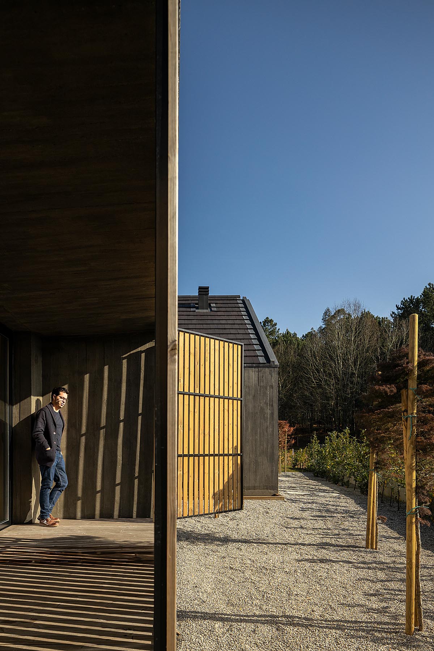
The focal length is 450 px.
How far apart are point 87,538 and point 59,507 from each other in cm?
125

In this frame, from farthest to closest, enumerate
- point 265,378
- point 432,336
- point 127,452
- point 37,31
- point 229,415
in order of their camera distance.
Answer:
point 432,336 → point 265,378 → point 229,415 → point 127,452 → point 37,31

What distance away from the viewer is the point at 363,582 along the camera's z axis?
205 inches

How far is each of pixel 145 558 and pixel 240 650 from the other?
107 cm

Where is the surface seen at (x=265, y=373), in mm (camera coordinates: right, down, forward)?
(1117, 1108, 10484)

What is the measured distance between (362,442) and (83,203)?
40.0 ft

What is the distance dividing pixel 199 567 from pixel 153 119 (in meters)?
5.49

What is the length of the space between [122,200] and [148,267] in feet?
3.11

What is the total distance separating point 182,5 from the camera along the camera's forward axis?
6.29 ft

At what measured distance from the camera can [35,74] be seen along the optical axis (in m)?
1.59

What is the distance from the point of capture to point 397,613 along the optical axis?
4.48 m

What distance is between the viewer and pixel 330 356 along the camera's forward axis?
76.4 feet

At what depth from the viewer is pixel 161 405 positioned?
1.72 meters

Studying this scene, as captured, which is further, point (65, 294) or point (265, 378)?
point (265, 378)

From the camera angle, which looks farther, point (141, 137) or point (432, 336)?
point (432, 336)

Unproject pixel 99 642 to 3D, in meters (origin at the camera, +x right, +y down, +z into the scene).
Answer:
(-0.60, 1.63, 2.33)

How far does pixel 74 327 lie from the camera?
17.1ft

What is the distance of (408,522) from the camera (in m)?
4.38

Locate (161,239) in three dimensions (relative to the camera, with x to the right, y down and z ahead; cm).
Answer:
(-22, -34, 179)

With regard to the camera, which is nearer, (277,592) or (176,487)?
(176,487)

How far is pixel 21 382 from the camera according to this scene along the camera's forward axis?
17.1ft

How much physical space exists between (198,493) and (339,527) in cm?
255

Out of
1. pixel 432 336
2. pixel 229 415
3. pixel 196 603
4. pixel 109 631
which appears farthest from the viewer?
pixel 432 336
